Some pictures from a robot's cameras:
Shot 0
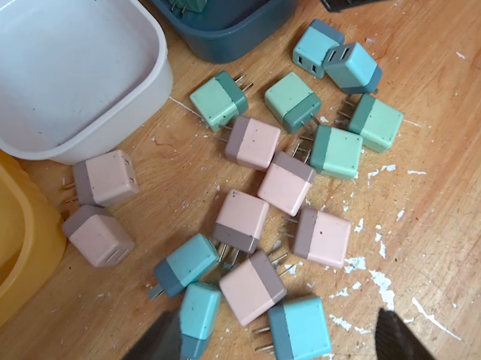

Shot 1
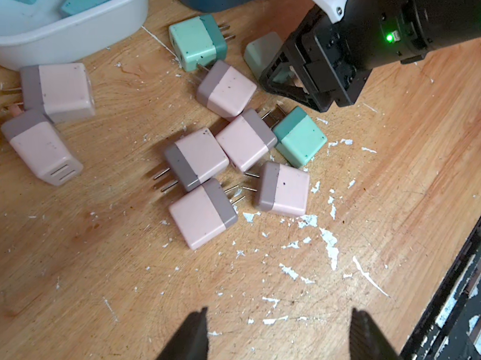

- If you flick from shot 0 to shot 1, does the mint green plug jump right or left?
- left
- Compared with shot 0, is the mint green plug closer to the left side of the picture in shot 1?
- yes
